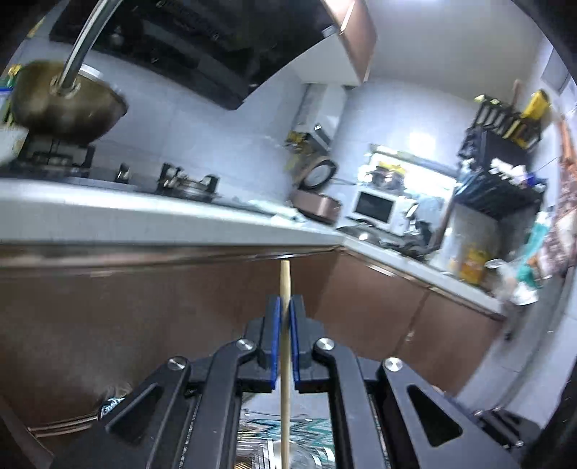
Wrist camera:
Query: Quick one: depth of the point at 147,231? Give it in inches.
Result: 9.1in
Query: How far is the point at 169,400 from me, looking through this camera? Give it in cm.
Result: 4.3cm
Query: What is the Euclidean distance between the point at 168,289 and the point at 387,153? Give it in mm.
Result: 1589mm
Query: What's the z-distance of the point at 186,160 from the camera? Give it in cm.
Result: 80.0cm
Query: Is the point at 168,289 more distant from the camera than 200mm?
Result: yep
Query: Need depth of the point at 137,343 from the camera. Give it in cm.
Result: 26.8cm
